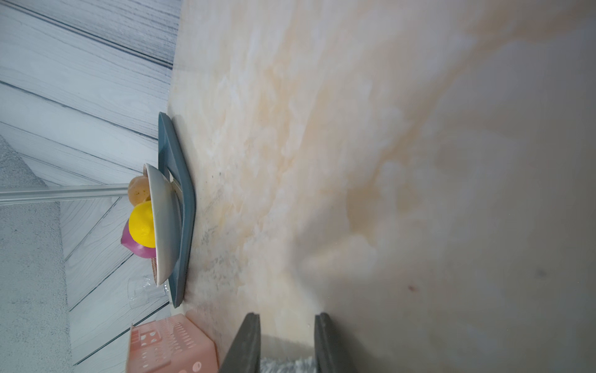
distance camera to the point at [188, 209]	25.9 centimetres
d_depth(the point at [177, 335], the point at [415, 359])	22.6 centimetres
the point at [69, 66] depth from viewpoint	30.9 centimetres
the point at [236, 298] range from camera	18.0 centimetres
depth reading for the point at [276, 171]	11.5 centimetres
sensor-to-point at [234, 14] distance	14.0 centimetres
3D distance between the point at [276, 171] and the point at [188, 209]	19.0 centimetres
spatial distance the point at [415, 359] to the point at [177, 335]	32.9 centimetres
